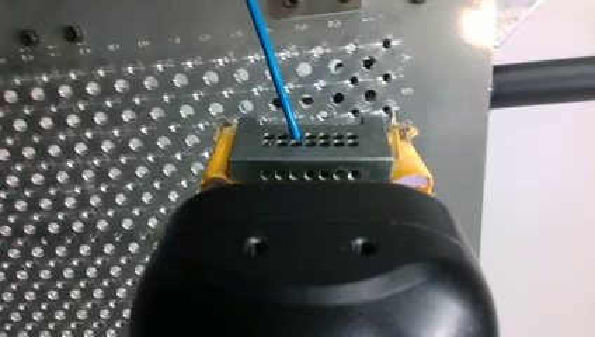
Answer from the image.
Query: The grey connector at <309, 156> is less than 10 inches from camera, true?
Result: Yep.
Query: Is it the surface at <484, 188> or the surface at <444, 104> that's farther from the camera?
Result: The surface at <484, 188>.
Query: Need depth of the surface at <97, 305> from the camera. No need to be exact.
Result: 14 inches.
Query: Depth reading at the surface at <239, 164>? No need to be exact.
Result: 5 inches.
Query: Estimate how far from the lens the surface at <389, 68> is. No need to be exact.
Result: 10 inches.
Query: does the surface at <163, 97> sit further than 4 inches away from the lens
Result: Yep.
